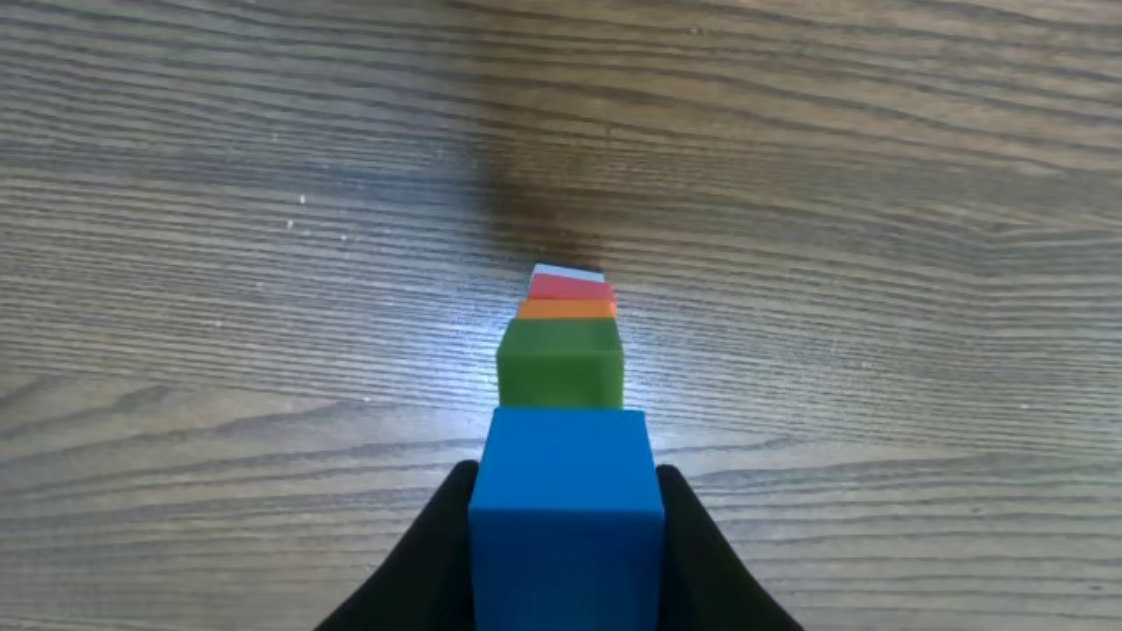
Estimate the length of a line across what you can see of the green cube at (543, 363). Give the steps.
Real size ≈ 2.6 cm
Edges: (498, 363), (623, 363)
Size in pixels = 623 - 498 = 125 px
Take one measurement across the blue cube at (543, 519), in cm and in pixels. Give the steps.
Real size ≈ 2.5 cm
Edges: (468, 519), (663, 519)
Size in pixels = 663 - 468 = 195 px
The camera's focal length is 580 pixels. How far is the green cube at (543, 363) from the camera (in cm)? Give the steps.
Distance from the camera = focal length * real size / size in pixels = 580 * 2.6 / 125 = 12.1 cm
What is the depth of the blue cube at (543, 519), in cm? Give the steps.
Distance from the camera = focal length * real size / size in pixels = 580 * 2.5 / 195 = 7.4 cm
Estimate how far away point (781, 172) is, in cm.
20.5
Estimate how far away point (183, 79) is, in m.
0.201
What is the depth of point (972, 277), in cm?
21.3
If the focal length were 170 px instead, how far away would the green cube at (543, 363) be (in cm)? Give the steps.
Distance from the camera = focal length * real size / size in pixels = 170 * 2.6 / 125 = 3.5 cm
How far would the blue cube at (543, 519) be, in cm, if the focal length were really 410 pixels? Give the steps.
Distance from the camera = focal length * real size / size in pixels = 410 * 2.5 / 195 = 5.3 cm
